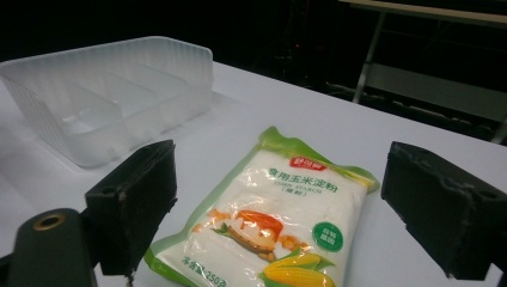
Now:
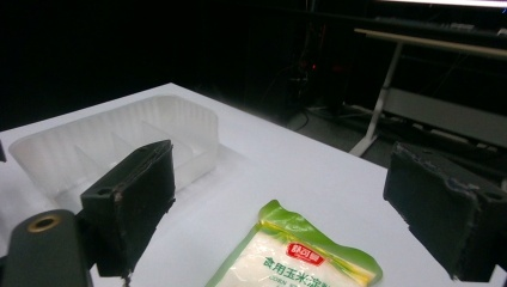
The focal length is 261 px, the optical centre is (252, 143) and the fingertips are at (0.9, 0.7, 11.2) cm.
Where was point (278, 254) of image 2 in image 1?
[281, 165]
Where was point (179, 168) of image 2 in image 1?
[174, 99]
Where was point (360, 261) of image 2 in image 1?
[358, 172]
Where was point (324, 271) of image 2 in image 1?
[328, 175]
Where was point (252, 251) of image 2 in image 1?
[256, 164]
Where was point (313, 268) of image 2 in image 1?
[317, 173]
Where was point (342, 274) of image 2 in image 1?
[345, 177]
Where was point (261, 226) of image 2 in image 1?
[261, 147]
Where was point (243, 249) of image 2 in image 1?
[246, 163]
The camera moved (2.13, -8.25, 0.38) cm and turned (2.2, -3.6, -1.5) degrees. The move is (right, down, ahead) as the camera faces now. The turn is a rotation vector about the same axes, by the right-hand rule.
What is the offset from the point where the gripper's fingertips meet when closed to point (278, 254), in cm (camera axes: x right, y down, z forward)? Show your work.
Match in image 1: (281, 165)
Lens distortion: small
Corrected for the turn = (281, 165) rotated by (-2.2, 3.6, 1.5) degrees = (297, 176)
Shift in y = 176 - 254 = -78 px
Pixels from centre = 176 - 143 = 33 px
Depth = (focal length * move down - pixels from centre * move ahead) / shift = (261 * (-8.25) - 33 * 0.38) / (-78) = (-2153.25 - 12.54) / (-78) = -2165.79 / (-78) = 27.8 cm
Right of the camera = (x - centre x) * depth / focal length = (278 - 252) * 27.8 / 261 = 2.8 cm
Down from the camera = (y - centre y) * depth / focal length = (254 - 143) * 27.8 / 261 = 11.8 cm
From the fingertips = (right, down, depth) - fingertips = (2.8, 11.8, 27.8) - (0.9, 0.7, 11.2) = (1.9, 11.1, 16.6) cm
Between the fingers? no
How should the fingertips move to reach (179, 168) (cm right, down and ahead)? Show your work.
Match in image 1: (174, 99)
Lens distortion: small
Corrected for the turn = (174, 99) rotated by (-2.2, 3.6, 1.5) degrees = (193, 108)
Shift in y = 108 - 168 = -60 px
Pixels from centre = 108 - 143 = -35 px
Depth = (focal length * move down - pixels from centre * move ahead) / shift = (261 * (-8.25) - (-35) * 0.38) / (-60) = (-2153.25 - (-13.3)) / (-60) = -2139.95 / (-60) = 35.7 cm
Right of the camera = (x - centre x) * depth / focal length = (179 - 252) * 35.7 / 261 = -10.0 cm
Down from the camera = (y - centre y) * depth / focal length = (168 - 143) * 35.7 / 261 = 3.4 cm
From the fingertips = (right, down, depth) - fingertips = (-10.0, 3.4, 35.7) - (0.9, 0.7, 11.2) = (-10.9, 2.7, 24.5) cm
Between the fingers? no
